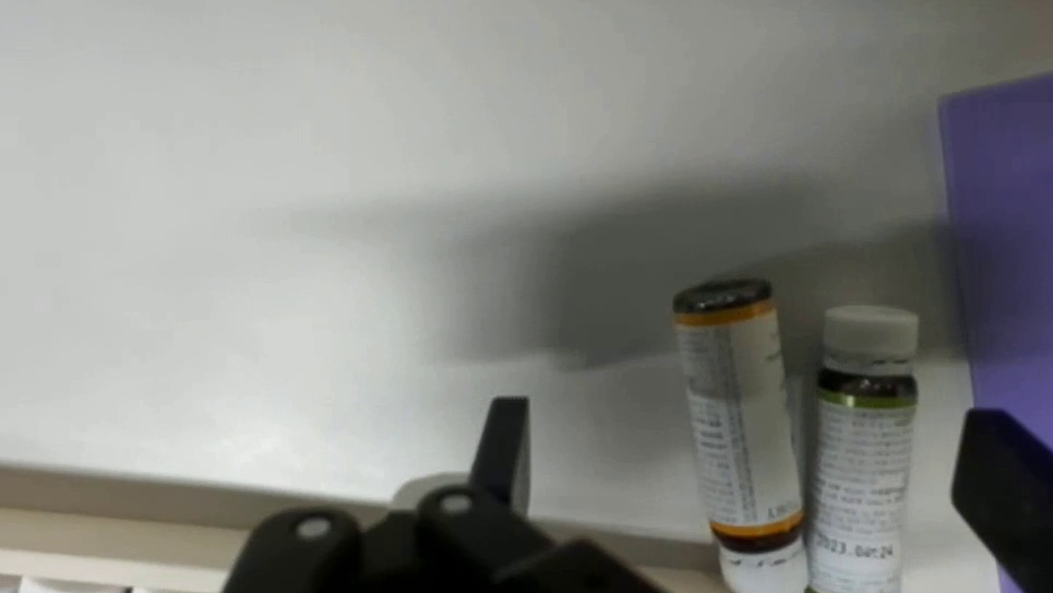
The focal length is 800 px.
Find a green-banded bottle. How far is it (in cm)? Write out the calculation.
Location: (864, 479)
Opposite edges: (816, 454), (911, 460)
Span in pixels = √((911 − 816)² + (460 − 454)²) = 95 px
Actual span ≈ 2.2 cm
Depth = focal length × actual span ÷ span in pixels = 800 × 2.2 ÷ 95 = 18.5 cm
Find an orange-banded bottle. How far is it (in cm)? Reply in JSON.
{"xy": [737, 416], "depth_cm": 18.7}
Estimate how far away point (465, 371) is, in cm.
20.4
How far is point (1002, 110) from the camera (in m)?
0.20
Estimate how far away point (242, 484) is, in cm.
20.5
